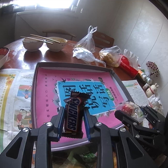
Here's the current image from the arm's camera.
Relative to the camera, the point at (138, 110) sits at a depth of 12.5 centimeters.
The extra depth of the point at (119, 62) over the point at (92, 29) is 9.3 centimeters.
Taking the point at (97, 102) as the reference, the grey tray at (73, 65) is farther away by 4.7 centimeters.
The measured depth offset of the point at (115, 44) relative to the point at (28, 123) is 99.5 centimeters.
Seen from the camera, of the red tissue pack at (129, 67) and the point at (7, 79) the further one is the red tissue pack at (129, 67).
